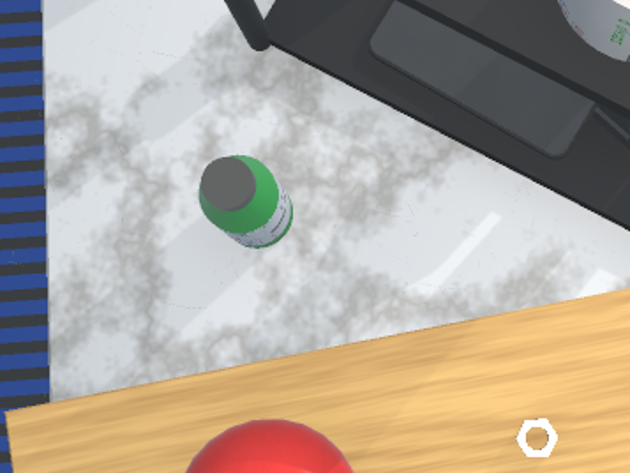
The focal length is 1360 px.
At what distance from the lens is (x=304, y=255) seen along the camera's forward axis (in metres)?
0.900

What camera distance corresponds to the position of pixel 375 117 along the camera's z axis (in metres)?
0.907

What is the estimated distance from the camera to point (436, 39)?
0.884m

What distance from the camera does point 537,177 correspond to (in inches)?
34.40

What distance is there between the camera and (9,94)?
172.0 cm

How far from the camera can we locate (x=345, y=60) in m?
0.897

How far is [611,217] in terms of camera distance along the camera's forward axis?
86.9 centimetres

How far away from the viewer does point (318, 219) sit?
0.902 metres
